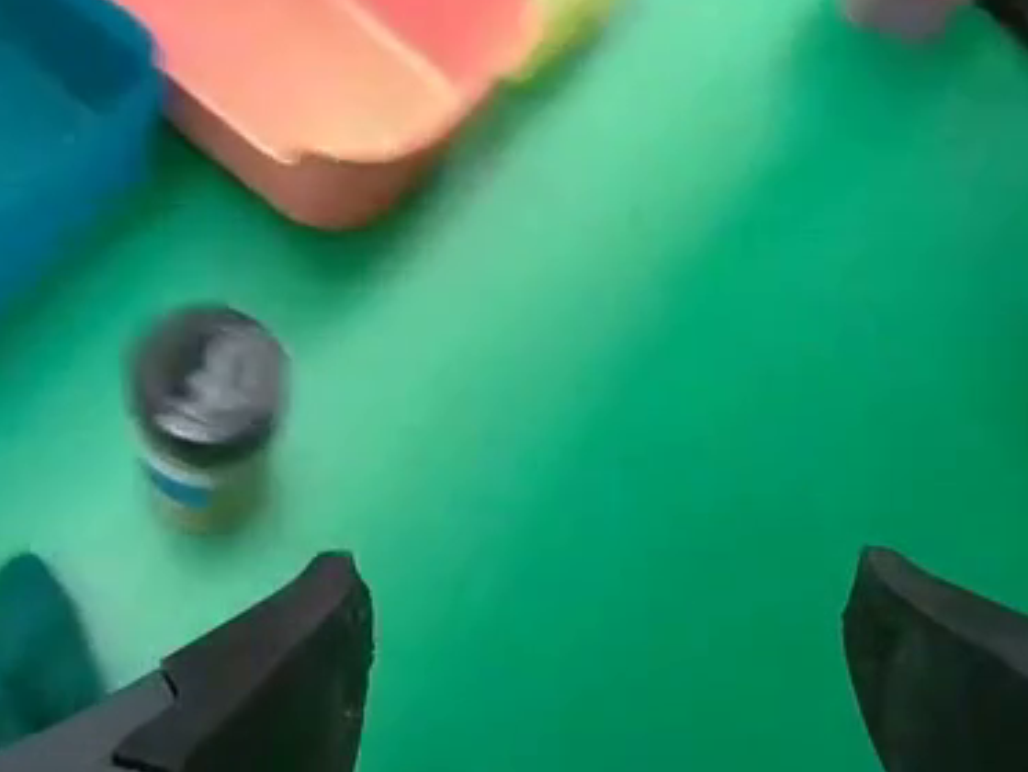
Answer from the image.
If you stood in front of the camera, facing it, which way, right or left, would you turn your head to look straight at the orange tray near (340, 39)?
[a] left [b] right

b

If the orange tray near (340, 39) were pushed a little toward the right edge of the frame, would it get farther from the centre?
[a] no [b] yes

a

